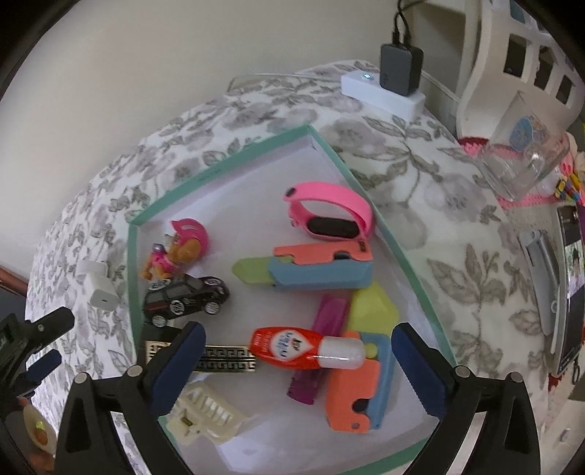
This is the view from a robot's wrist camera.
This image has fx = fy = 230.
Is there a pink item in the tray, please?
Yes, there is a pink band-like item in the tray.
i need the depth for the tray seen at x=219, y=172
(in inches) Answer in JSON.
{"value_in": 8.5}
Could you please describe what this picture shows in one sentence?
A white tray with a teal rim holds a mix of small colourful objects on a floral-patterned cloth, with black gripper fingers reaching in from the lower edge of the view.
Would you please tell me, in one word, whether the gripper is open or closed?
Open
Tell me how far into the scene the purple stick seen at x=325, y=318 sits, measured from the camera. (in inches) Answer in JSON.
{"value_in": 6.0}
